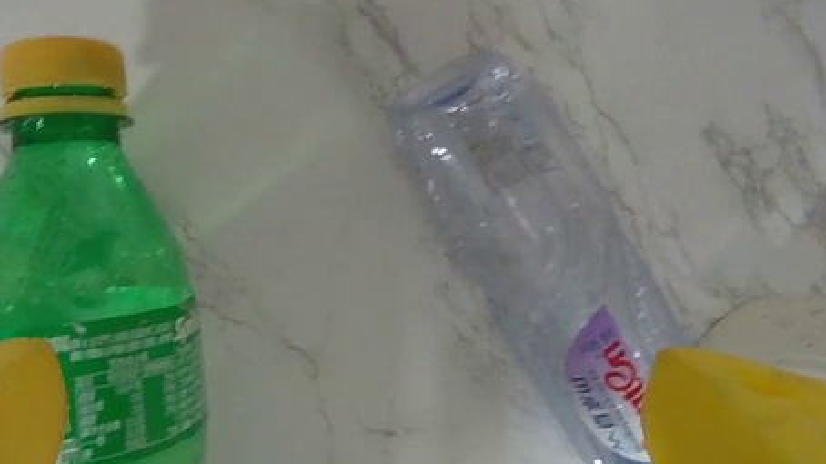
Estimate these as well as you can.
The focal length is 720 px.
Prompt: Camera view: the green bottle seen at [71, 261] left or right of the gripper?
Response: left

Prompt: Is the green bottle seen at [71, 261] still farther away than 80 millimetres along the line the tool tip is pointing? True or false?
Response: false

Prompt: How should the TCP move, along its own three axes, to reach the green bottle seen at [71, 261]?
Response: left by 63 millimetres, down by 25 millimetres, forward by 56 millimetres

